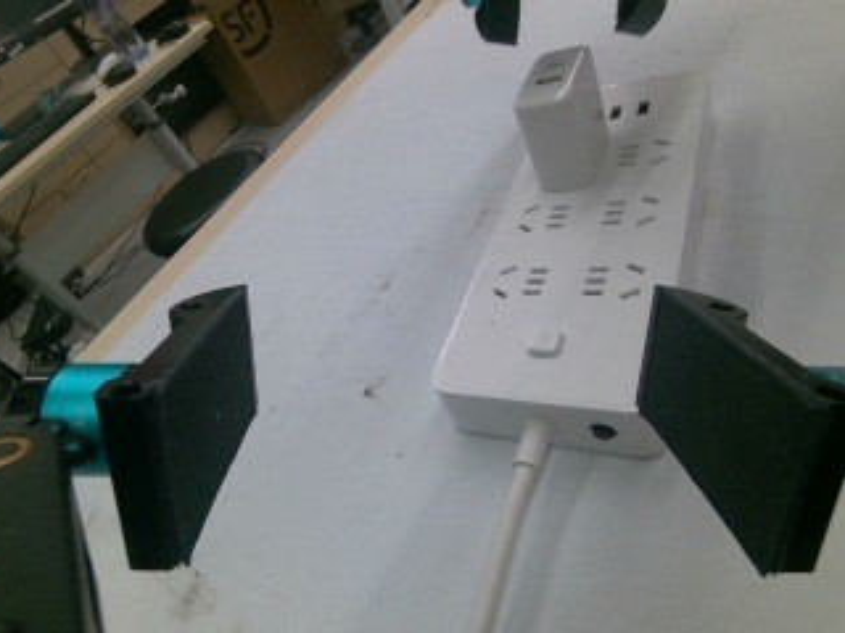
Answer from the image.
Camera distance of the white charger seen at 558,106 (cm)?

24.6 centimetres

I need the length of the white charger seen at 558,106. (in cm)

6.4 centimetres

